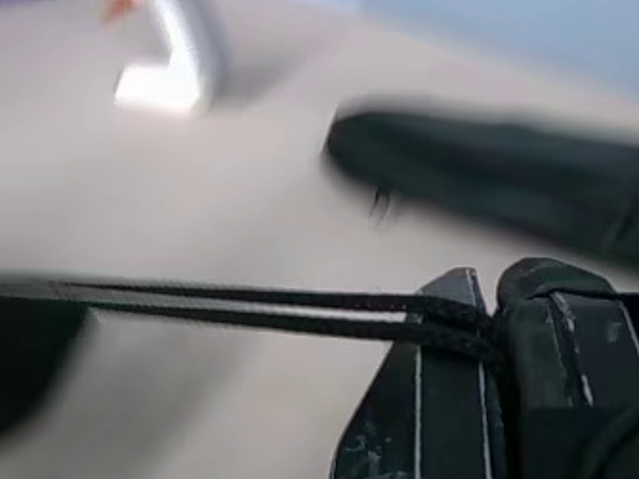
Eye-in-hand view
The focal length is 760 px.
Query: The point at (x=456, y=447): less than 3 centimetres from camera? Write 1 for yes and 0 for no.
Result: 0
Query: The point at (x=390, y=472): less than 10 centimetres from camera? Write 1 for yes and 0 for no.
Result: 1
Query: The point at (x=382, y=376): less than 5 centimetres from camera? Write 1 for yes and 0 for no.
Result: 0
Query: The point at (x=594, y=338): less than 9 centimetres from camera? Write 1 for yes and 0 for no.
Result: 1
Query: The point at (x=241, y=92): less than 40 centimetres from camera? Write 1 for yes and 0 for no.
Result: 0
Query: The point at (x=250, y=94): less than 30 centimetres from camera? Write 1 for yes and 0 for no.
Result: 0
